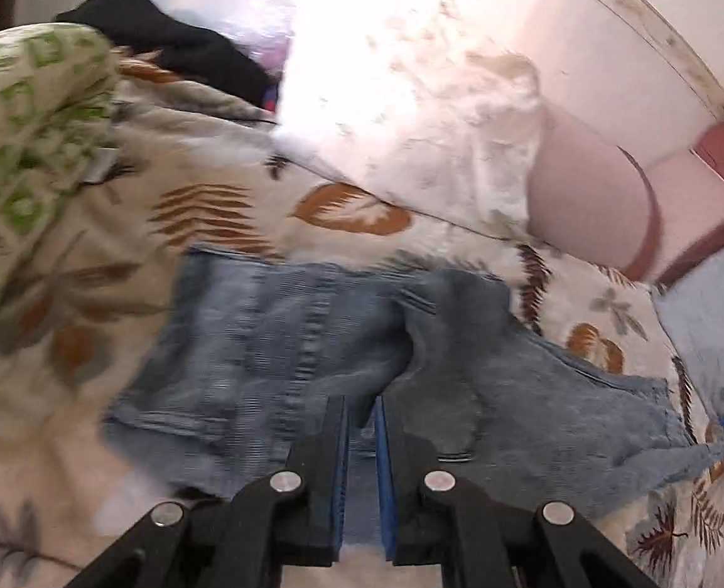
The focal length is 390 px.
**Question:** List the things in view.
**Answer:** Gripper, denim garment, leaf-patterned fabric, white floral fabric, green-and-white fabric, black cloth

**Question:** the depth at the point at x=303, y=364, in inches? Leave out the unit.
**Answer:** 8.7

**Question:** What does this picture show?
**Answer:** A gripper is held over a piece of blue denim clothing lying on leaf-patterned fabric, with other fabric items around it.

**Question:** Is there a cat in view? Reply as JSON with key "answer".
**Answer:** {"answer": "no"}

